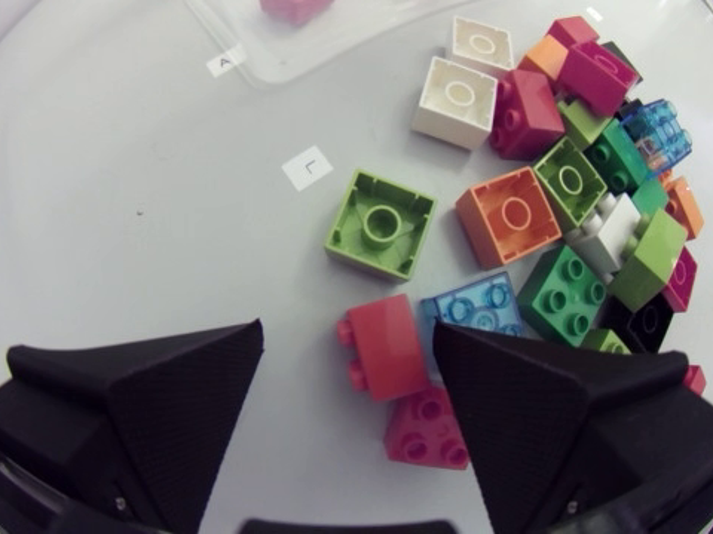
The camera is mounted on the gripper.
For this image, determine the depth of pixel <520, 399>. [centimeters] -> 5.4 cm
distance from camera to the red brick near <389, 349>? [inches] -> 4.0 in
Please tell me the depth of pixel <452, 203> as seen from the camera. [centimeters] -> 14.0 cm
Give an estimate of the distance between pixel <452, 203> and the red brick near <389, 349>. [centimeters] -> 7.2 cm
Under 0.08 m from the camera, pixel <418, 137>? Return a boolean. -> false
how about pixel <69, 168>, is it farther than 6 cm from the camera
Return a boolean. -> true
